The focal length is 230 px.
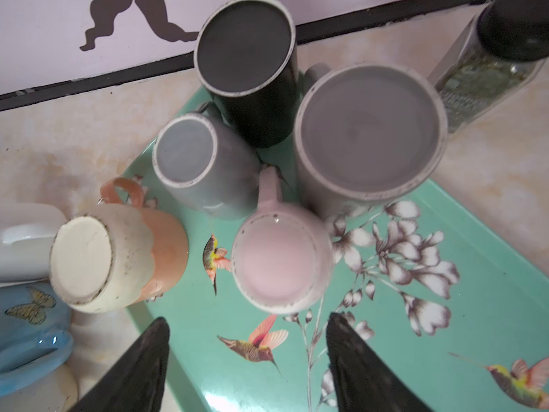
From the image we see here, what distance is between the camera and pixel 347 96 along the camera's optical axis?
0.436 ft

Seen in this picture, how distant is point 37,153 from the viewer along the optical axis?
1.021 ft

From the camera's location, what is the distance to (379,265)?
0.227m

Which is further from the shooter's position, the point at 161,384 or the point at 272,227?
the point at 272,227

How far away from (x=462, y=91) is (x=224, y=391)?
12.42 inches

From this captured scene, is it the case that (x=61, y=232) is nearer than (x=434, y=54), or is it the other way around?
(x=61, y=232)

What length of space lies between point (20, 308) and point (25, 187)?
0.634ft

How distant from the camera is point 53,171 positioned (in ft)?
0.992

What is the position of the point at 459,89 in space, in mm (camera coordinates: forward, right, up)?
(179, 129, 78)

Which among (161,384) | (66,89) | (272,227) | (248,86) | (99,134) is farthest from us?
(66,89)

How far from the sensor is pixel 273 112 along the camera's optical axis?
0.629ft

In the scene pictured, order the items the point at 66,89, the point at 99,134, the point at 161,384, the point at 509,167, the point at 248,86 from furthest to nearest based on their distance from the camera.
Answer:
the point at 66,89
the point at 99,134
the point at 509,167
the point at 248,86
the point at 161,384

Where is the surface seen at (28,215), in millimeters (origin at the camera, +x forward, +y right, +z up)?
(235, -287, -11)

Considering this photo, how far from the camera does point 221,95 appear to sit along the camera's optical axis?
6.44 inches

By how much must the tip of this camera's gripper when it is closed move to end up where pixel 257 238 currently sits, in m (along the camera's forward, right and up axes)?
(0.045, 0.002, 0.028)

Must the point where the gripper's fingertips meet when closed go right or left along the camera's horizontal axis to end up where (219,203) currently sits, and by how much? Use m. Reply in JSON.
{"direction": "left", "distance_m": 0.033}

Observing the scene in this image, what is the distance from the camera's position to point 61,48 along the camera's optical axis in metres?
0.288

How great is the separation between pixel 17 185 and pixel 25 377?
27.4cm

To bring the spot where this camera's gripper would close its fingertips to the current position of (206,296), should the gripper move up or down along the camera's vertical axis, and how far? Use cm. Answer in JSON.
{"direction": "down", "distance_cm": 4.5}

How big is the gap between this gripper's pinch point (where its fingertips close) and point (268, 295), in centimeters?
4.2

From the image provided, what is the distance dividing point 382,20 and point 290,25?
16.5 cm

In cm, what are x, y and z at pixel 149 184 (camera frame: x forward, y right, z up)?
(27.4, -16.0, 2.5)

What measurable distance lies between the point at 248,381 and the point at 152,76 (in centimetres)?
37.6

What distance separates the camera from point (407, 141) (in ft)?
0.414

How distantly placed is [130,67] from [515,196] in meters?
0.473

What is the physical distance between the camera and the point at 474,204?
0.226m

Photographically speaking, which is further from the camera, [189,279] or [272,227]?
[189,279]
